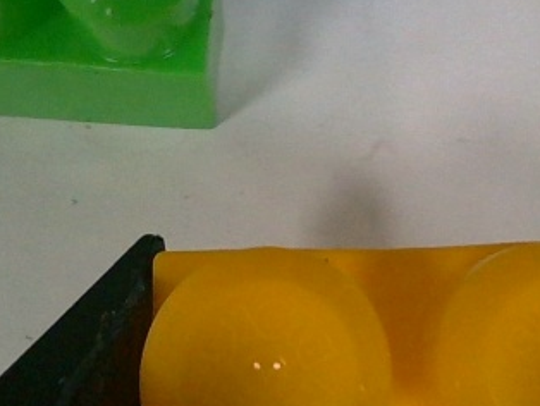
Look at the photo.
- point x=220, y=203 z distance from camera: 17.1 centimeters
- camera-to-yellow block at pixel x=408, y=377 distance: 8.6 centimeters
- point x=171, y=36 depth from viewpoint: 13.3 centimeters
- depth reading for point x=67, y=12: 13.8 centimeters
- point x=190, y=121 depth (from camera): 16.9 centimeters
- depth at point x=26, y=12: 13.3 centimeters
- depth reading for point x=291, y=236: 17.0 centimeters
